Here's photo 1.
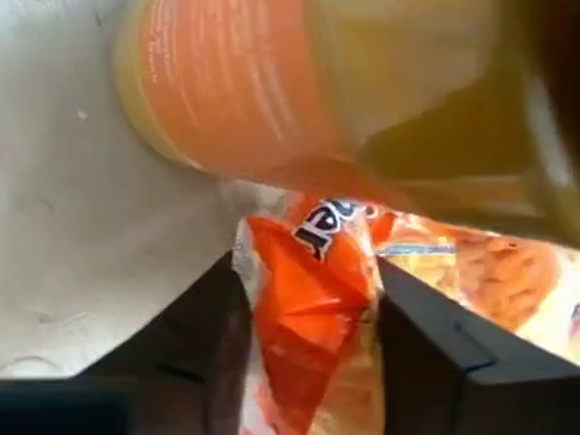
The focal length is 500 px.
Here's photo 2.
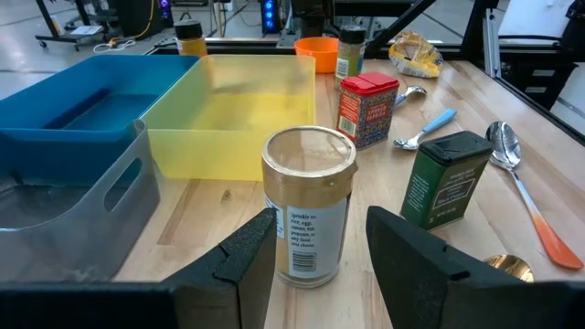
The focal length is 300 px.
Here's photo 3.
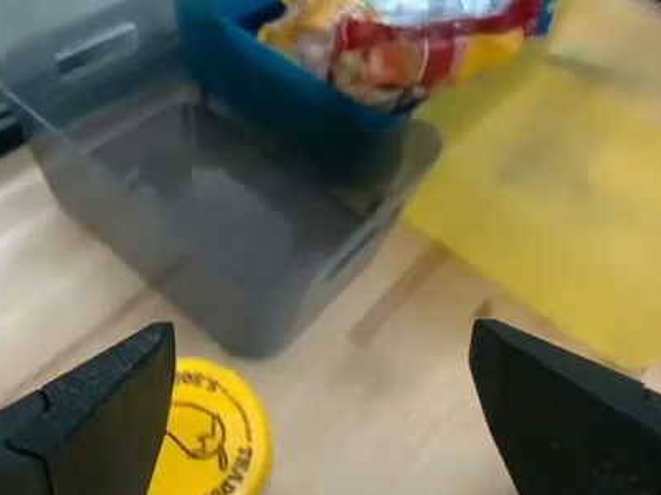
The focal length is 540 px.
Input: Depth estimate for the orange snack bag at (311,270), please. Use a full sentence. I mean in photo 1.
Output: The orange snack bag at (311,270) lies at roughly 3.4 inches from the camera.
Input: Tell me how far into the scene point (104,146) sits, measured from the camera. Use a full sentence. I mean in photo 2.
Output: The picture puts point (104,146) at a depth of 11.5 inches.
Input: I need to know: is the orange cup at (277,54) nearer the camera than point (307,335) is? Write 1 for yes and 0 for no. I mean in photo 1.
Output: 1
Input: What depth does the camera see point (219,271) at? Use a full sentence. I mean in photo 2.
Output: Relative to the camera, point (219,271) sits at a depth of 2.4 inches.
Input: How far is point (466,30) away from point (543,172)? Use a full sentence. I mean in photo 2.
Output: The distance separating point (466,30) and point (543,172) is roughly 18.4 inches.
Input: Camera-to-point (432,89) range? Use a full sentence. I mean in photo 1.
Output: Judging by eye, point (432,89) is 1.8 inches from the camera.
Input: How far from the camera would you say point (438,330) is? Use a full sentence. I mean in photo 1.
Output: Along the camera's viewing axis, point (438,330) is 2.8 inches out.
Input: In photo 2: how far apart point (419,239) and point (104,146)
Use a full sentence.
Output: Measured in 3D, the distance from point (419,239) to point (104,146) is 12.3 inches.
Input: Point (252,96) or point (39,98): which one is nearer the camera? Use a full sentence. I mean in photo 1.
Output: In the comparison between point (252,96) and point (39,98), the closer to the camera is point (252,96).
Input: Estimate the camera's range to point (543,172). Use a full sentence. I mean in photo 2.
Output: Along the camera's viewing axis, point (543,172) is 13.6 inches out.
